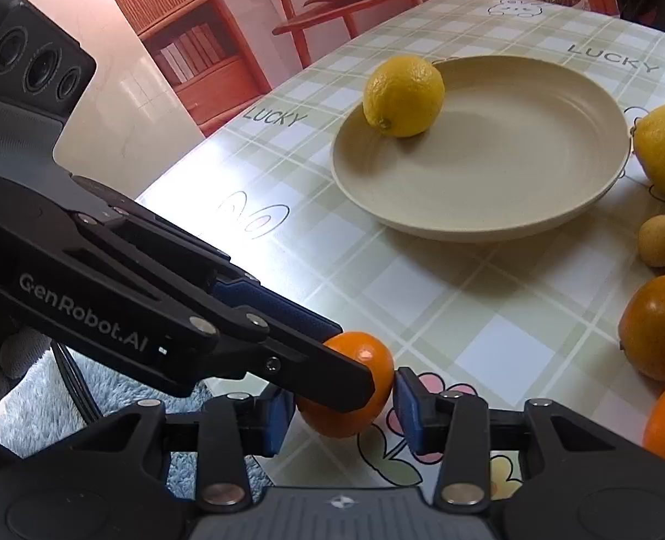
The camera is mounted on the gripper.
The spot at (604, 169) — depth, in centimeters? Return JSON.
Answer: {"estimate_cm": 18.4}
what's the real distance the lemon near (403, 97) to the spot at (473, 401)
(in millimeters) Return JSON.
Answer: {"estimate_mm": 208}
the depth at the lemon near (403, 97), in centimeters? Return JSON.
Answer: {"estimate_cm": 24.4}
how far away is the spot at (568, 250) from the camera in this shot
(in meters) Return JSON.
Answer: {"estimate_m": 0.184}
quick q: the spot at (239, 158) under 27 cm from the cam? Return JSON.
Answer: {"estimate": false}
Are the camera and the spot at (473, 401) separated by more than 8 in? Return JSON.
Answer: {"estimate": false}
